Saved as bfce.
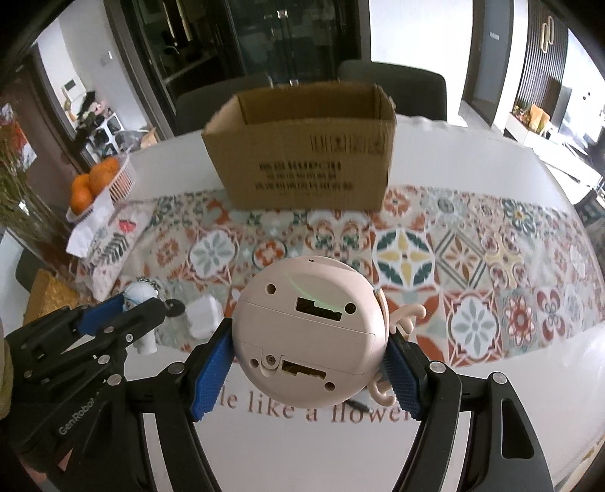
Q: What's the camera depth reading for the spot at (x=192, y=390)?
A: 0.062 metres
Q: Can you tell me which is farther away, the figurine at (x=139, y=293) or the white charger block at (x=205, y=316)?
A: the white charger block
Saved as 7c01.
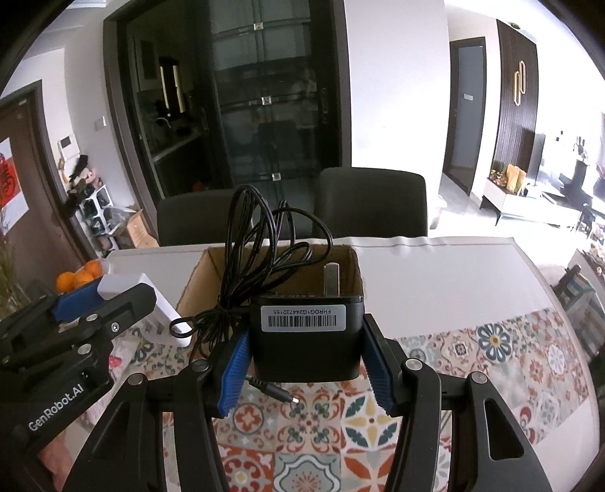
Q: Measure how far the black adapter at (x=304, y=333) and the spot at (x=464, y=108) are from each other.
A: 4.003 metres
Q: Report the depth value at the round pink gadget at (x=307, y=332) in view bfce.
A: 0.087 metres
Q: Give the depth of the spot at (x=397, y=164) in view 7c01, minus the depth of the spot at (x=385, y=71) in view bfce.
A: 0.711 metres
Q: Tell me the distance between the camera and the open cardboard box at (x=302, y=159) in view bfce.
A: 0.259 metres
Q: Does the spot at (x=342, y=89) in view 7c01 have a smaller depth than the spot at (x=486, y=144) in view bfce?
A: no
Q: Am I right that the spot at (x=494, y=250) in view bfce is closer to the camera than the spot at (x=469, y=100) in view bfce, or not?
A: yes
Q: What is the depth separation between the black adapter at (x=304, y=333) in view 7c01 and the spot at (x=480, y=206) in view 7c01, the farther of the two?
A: 2.026 metres
